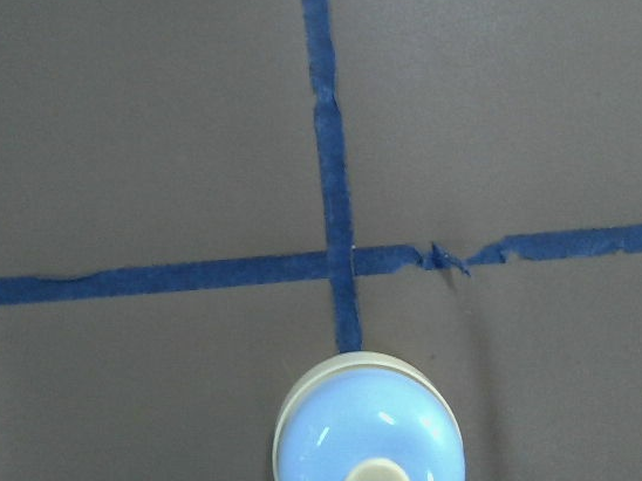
**Question:** Depth to pixel (161, 98), please. Measure in m. No need to be exact. Digits only.
**Answer:** 0.20

**Question:** Compute the norm of the vector from the blue tape crossing located at (340, 260) to pixel (483, 116). Measure in m. No need to be exact. Digits only.
**Answer:** 0.07

**Question:** Pixel (274, 382): less than 0.3 metres from camera? (Y/N)
**Answer:** Y

**Question:** Estimate the distance that separates pixel (274, 382) and the bell located at (368, 438). Measure in m. No need to be exact. Digits only.
**Answer:** 0.05

**Question:** Check if the bell located at (368, 438) is closer to camera than the blue tape crossing located at (340, 260). (Y/N)
**Answer:** Y

**Question:** What distance separates pixel (255, 444) from the camera? Measure in m. No need to be exact. Digits only.
**Answer:** 0.20

**Question:** From the camera, how far is pixel (159, 91)? Measure in m. No need to be exact. Digits only.
**Answer:** 0.20

